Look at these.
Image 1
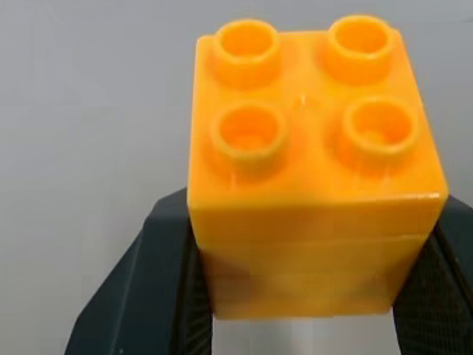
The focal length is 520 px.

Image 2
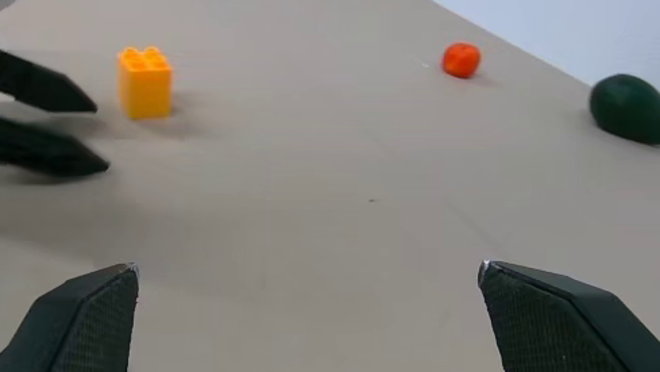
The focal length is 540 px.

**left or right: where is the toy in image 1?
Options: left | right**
right

